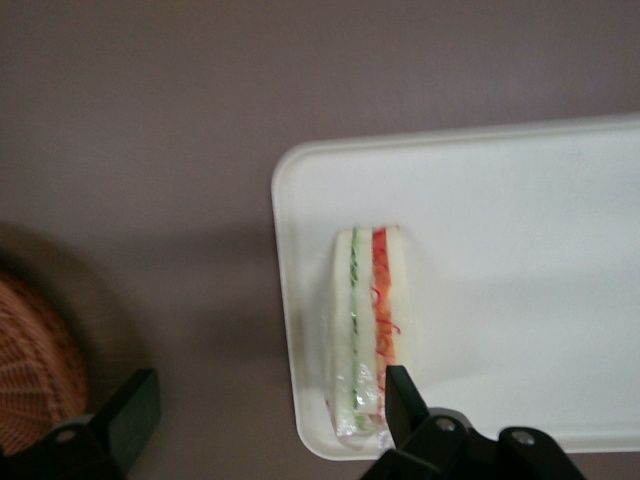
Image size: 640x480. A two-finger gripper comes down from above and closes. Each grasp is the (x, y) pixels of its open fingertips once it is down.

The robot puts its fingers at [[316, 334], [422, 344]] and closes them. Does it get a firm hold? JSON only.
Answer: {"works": true}

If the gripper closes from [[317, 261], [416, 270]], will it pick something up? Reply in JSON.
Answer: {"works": false, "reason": "slips"}

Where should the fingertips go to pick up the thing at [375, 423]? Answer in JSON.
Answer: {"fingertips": [[312, 334], [426, 342]]}

